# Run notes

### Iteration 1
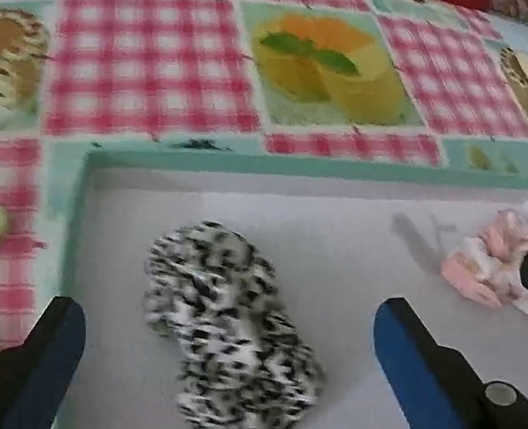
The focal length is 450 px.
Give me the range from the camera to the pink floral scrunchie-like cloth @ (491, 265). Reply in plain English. Maybe 21.8 centimetres.
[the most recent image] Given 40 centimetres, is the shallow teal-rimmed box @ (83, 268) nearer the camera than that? Yep.

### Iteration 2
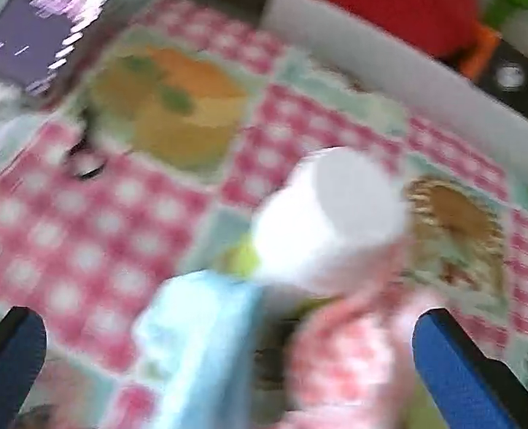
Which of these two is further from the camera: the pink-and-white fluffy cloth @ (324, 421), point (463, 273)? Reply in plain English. Point (463, 273).
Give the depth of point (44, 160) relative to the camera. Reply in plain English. Estimated at 25.0 centimetres.
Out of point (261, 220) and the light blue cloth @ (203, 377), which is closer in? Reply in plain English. The light blue cloth @ (203, 377), it seems.
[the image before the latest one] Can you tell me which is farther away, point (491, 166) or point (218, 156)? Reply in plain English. Farther: point (491, 166)

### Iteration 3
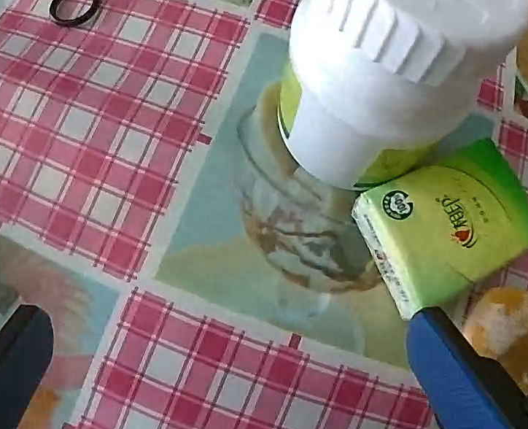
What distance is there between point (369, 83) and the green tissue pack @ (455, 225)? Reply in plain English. That's roughly 7.1 centimetres.
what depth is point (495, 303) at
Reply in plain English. I'd say 14.6 centimetres.

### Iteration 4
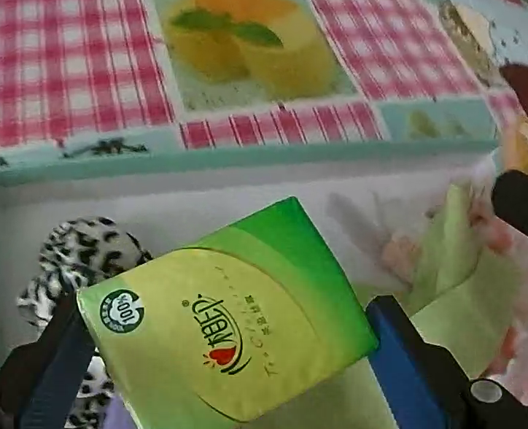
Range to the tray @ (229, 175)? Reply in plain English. That's 20.8 centimetres.
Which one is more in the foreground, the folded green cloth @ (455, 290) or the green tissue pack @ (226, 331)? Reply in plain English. Should be the green tissue pack.
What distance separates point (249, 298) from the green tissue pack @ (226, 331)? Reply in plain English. It comes to 1.0 centimetres.
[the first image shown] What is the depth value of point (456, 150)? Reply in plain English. Roughly 29.0 centimetres.

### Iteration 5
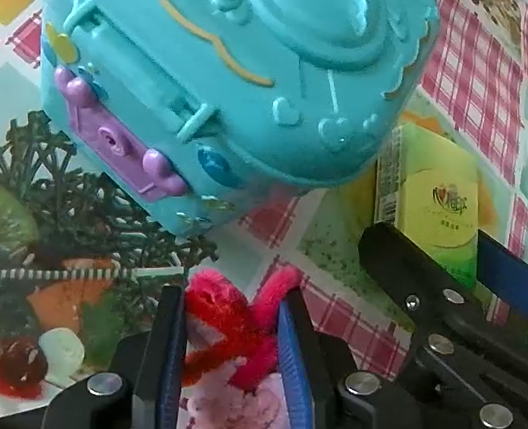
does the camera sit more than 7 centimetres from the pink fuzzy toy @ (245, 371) Yep.
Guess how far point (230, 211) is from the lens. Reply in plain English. Close to 10.5 centimetres.
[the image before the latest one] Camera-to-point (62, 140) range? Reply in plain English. 20.4 centimetres from the camera.
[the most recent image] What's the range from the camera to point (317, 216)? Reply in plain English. I'd say 17.1 centimetres.
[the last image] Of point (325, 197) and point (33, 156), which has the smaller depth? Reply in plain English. It looks like point (33, 156) is nearer.
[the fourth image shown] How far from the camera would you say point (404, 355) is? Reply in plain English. Somewhere near 9.3 centimetres.
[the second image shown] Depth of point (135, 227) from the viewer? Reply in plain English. That's 25.2 centimetres.
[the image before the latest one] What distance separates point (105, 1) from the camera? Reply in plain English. I'd estimate 24.9 centimetres.
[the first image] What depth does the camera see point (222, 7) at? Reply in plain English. 29.6 centimetres or so.
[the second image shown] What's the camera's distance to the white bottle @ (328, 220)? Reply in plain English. 17.3 centimetres from the camera.
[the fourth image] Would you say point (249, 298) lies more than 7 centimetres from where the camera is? Yep.
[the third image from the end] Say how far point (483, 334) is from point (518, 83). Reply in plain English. 12.3 centimetres or so.
